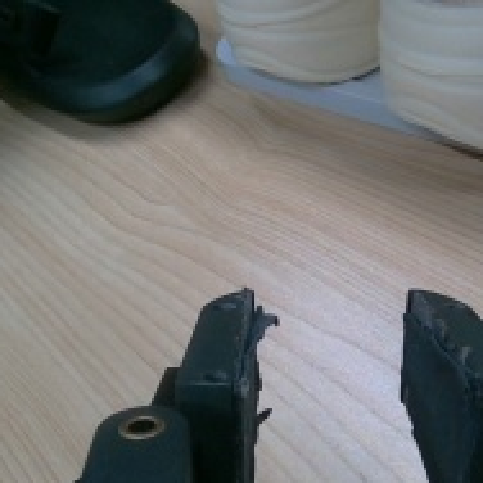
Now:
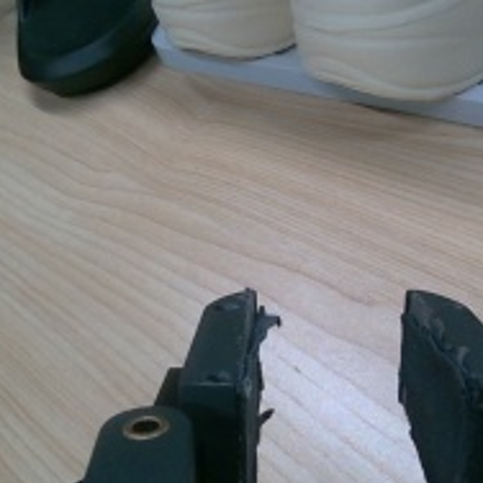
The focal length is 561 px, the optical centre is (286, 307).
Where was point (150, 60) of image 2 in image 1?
[210, 71]
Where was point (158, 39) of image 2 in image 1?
[221, 53]
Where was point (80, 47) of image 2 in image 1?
[140, 60]
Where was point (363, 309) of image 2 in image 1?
hidden
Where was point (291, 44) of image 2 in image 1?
[374, 70]
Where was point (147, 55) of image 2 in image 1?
[211, 67]
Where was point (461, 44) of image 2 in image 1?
out of view
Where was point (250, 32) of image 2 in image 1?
[327, 56]
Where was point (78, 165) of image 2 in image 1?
[131, 193]
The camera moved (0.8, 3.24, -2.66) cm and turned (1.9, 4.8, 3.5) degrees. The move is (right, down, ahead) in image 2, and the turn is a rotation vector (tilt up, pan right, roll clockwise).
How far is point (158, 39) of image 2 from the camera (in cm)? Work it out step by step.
Same point in image 1: (221, 53)
Lens distortion: small
Without the rotation = (221, 53) rotated by (-1.9, -4.8, -3.5) degrees = (159, 77)
Shift in y = 77 − 39 = 38 px
Pixels from centre = 77 − 307 = -230 px
Depth = (focal length × move down − pixels from centre × move ahead) / shift = (561 × 3.24 − (-230) × (-2.66)) / 38 = (1817.64 − 611.8) / 38 = 1205.84 / 38 = 31.7 cm
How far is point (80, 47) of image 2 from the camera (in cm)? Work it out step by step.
Same point in image 1: (140, 60)
Lens distortion: small
Without the rotation = (140, 60) rotated by (-1.9, -4.8, -3.5) degrees = (76, 87)
Shift in y = 87 − 47 = 40 px
Pixels from centre = 87 − 307 = -220 px
Depth = (focal length × move down − pixels from centre × move ahead) / shift = (561 × 3.24 − (-220) × (-2.66)) / 40 = (1817.64 − 585.2) / 40 = 1232.44 / 40 = 30.8 cm
